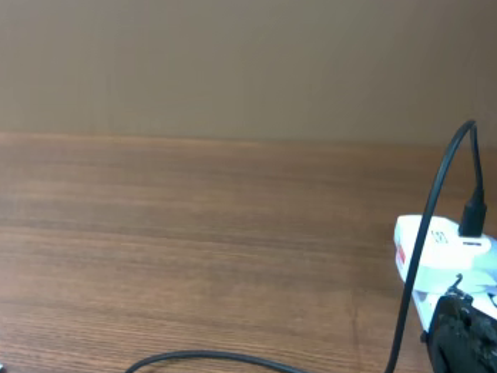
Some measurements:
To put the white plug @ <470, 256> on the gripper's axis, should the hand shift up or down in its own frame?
down
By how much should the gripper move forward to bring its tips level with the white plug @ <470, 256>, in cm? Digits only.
19.0
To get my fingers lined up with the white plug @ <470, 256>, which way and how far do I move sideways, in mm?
right by 182
